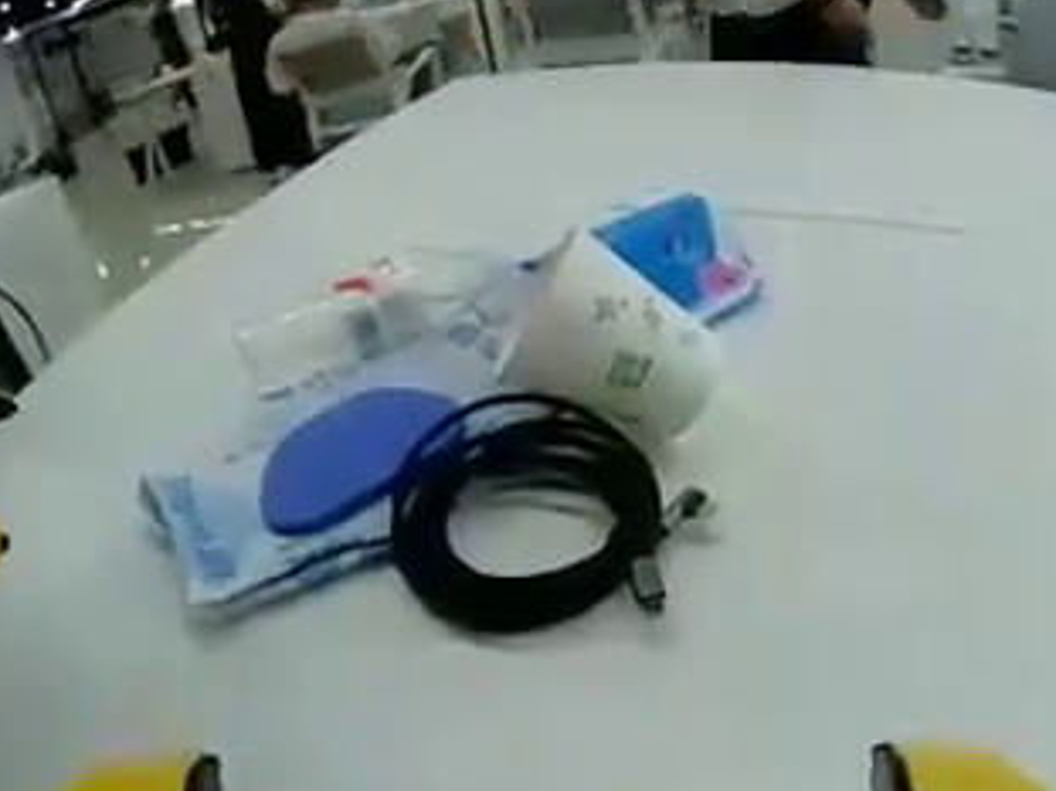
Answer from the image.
Find which of the white cup @ (602, 341) and the blue disc @ (337, 460) lies farther from the camera. Answer in a sentence.
Of the white cup @ (602, 341) and the blue disc @ (337, 460), the camera is farther from the blue disc.
Straight-line distance, the blue disc @ (337, 460) to the white cup @ (602, 341)? Answer in a sentence.
The Euclidean distance from the blue disc @ (337, 460) to the white cup @ (602, 341) measures 14.2 cm.
Edge to edge, how wide is the white cup @ (602, 341)? Answer in a sentence.
In reality, the white cup @ (602, 341) is 5.7 cm wide.
